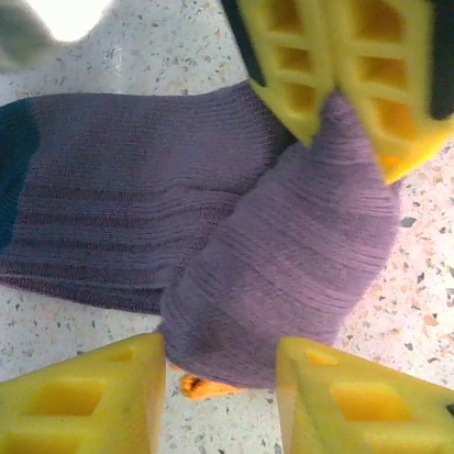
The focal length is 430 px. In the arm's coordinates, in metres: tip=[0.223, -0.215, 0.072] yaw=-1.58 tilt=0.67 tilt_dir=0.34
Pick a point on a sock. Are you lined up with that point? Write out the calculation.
Sock: pixel (85, 198)
Where the gripper would land, going straight down: (228, 352)
Offset right in the picture: about -0.067 m
Offset up in the picture: about 0.045 m
Picture right, in the arm's axes = (cos(yaw), sin(yaw)) = (cos(-1.58), sin(-1.58)) = (-0.009, -1.000)
Picture up, in the arm's axes = (-sin(yaw), cos(yaw)) = (1.000, -0.009)
Move = offset right * picture right + offset up * picture up = -0.067 * (-0.009, -1.000) + 0.045 * (1.000, -0.009) = (0.046, 0.067) m
Goal = tip + move = (0.223, -0.215) + (0.046, 0.067) = (0.269, -0.148) m
Distance to move = sqrt(0.046^2 + 0.067^2) = 0.081 m
Lined up (within 0.02 m)? 0.081 >= 0.02, so no
